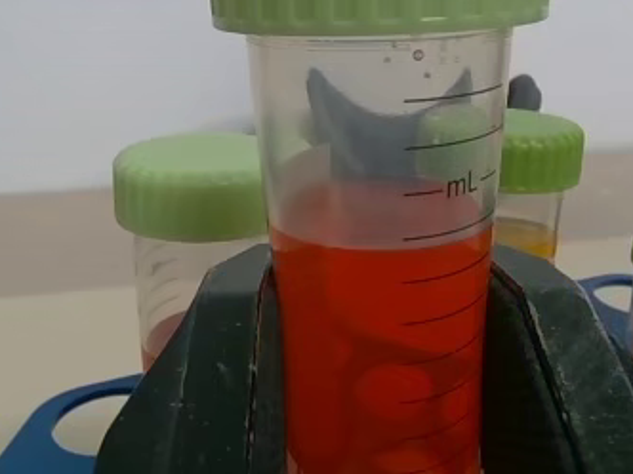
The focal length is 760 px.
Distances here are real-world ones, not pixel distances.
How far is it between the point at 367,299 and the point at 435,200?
0.01m

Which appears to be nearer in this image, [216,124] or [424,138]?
[424,138]

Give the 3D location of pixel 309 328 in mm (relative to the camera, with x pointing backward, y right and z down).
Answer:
(-82, -1, 10)

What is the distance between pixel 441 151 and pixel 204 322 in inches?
1.16

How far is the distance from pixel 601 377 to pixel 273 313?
1.37 inches

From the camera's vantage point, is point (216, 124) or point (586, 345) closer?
point (586, 345)

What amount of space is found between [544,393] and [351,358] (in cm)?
2.0

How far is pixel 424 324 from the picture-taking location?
3.08 inches

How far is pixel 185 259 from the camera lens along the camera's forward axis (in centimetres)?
13.8

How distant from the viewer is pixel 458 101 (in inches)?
2.93

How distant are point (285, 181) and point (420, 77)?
0.02m

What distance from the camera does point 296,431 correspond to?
0.292 ft

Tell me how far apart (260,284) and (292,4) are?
0.03 meters

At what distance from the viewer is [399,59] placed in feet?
0.23

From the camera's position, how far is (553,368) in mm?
71

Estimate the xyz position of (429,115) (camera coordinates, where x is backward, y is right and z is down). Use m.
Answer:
(-0.074, 0.011, -0.012)

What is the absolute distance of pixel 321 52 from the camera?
0.07 m

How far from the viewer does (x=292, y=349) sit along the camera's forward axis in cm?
8.5

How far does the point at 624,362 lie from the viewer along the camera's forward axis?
73mm

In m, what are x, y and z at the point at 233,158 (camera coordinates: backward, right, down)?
(-0.145, -0.016, -0.015)
